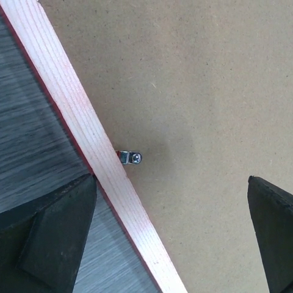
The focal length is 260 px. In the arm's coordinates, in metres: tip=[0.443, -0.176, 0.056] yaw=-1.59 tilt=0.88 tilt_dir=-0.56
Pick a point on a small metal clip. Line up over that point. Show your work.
Small metal clip: pixel (129, 156)
Going straight down, the gripper lands at: (152, 171)
Offset right in the picture ≈ -0.015 m
Offset up in the picture ≈ 0.011 m
Picture right, in the arm's axes = (cos(yaw), sin(yaw)) = (cos(-1.59), sin(-1.59)) = (-0.019, -1.000)
Picture up, in the arm's axes = (-sin(yaw), cos(yaw)) = (1.000, -0.019)
Move = offset right × picture right + offset up × picture up = -0.015 × (-0.019, -1.000) + 0.011 × (1.000, -0.019) = (0.011, 0.015) m
Target = tip + move = (0.443, -0.176) + (0.011, 0.015) = (0.454, -0.161) m
Length of the move = √(0.011² + 0.015²) = 0.019 m
Lined up before the move (within 0.02 m)? 0.019 < 0.02, so yes
